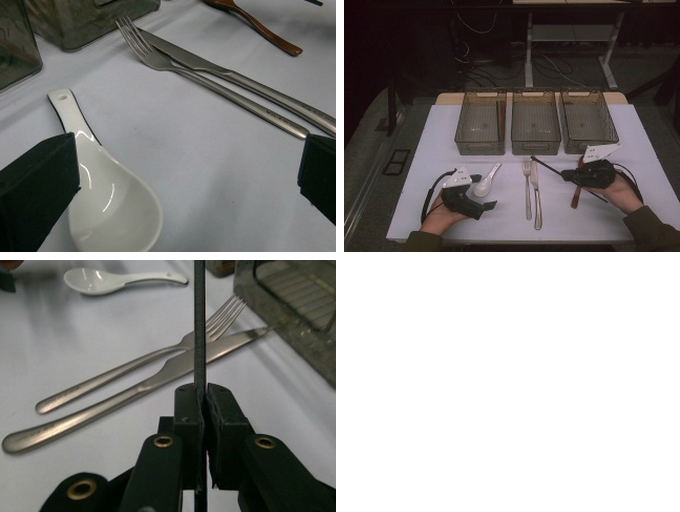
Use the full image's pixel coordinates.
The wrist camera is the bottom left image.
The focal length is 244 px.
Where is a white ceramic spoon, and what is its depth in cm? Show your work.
Location: (107, 280)
Endpoints: (65, 281), (188, 281)
Size in pixels = 188 − 65 = 123 px
True size ≈ 13.4 cm
Depth = focal length × true size ÷ size in pixels = 244 × 13.4 ÷ 123 = 26.6 cm
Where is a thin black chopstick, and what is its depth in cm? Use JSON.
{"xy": [199, 318], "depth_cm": 10.9}
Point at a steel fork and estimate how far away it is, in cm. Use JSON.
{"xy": [124, 371], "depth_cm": 20.4}
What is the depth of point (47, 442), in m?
0.177
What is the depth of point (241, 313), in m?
0.233
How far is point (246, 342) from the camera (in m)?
0.206
